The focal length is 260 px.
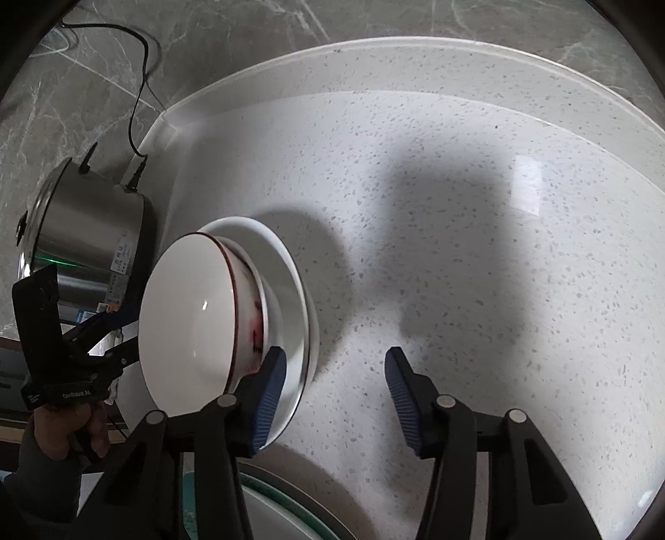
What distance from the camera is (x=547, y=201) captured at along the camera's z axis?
13.2 centimetres

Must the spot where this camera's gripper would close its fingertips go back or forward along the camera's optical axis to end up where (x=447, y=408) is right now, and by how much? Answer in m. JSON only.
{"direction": "back", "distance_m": 0.057}

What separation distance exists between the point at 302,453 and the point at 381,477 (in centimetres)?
6.5

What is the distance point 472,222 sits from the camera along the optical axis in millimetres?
156

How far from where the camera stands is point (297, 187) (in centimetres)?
22.6

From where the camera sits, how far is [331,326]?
18.5 centimetres

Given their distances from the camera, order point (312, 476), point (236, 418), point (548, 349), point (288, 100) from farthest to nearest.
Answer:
point (288, 100) → point (312, 476) → point (548, 349) → point (236, 418)

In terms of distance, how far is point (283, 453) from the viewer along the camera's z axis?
0.18 m

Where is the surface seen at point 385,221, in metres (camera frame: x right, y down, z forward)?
(0.038, -0.049, 0.184)

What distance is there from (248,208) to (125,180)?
379mm

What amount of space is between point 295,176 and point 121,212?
263mm

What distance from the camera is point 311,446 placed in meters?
0.17

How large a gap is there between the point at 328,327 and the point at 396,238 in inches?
3.19

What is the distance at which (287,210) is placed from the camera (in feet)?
0.74

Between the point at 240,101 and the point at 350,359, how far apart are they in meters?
0.38

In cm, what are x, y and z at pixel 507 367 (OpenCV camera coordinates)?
(10.9, 5.1, 12.9)

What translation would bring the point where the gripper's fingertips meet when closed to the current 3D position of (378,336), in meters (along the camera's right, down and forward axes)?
(0.028, -0.003, 0.040)

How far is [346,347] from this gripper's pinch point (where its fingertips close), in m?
0.05

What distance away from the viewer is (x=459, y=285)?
154mm

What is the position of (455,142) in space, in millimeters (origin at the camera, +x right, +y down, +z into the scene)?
(100, -119, 170)

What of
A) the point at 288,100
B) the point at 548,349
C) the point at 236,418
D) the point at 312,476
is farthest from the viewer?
the point at 288,100

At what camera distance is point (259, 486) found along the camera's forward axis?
158 millimetres

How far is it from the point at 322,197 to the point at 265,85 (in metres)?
0.20

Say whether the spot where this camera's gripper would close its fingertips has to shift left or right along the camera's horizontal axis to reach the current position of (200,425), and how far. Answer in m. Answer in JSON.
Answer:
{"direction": "left", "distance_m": 0.043}

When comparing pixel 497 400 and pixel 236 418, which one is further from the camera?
pixel 497 400

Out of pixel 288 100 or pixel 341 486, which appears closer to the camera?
pixel 341 486

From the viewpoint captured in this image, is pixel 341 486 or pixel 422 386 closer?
pixel 422 386
